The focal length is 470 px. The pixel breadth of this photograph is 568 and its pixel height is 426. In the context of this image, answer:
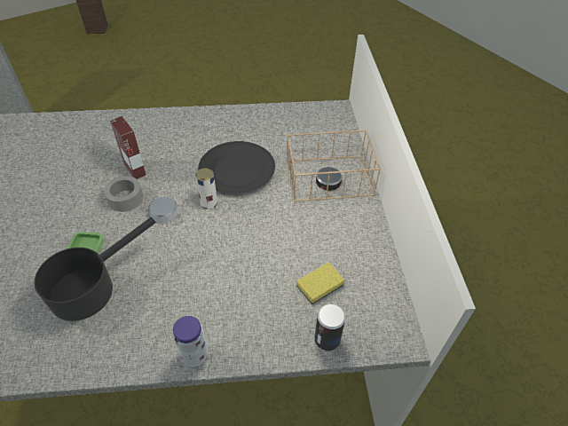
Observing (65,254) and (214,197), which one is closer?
(65,254)

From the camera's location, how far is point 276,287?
4.198 feet

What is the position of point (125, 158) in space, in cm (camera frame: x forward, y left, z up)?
(151.8, 51.6, 17.8)

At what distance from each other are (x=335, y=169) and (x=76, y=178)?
85.8cm

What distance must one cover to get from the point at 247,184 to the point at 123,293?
0.520 m

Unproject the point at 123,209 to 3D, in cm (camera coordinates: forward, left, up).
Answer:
(144.6, 49.7, 1.2)

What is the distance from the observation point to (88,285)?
1272 millimetres

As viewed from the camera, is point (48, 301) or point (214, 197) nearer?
point (48, 301)

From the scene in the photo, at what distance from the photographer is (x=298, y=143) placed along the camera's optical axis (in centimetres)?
168.6

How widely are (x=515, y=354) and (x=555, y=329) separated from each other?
0.243 metres

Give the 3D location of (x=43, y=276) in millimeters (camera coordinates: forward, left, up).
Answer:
(1217, 627, -166)

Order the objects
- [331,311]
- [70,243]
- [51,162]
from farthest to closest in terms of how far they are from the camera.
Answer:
[51,162]
[70,243]
[331,311]

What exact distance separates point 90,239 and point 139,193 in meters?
0.199

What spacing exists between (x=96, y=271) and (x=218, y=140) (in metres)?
0.642

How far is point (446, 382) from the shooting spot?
1.873 m

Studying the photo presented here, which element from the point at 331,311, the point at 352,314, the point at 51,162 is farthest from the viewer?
the point at 51,162

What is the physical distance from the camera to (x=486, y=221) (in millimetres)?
2446

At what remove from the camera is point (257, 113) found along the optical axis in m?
1.801

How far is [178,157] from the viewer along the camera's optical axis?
1625 millimetres

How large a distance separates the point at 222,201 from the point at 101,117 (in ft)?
2.139

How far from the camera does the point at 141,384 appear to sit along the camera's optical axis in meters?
1.099

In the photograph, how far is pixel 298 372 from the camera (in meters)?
1.125
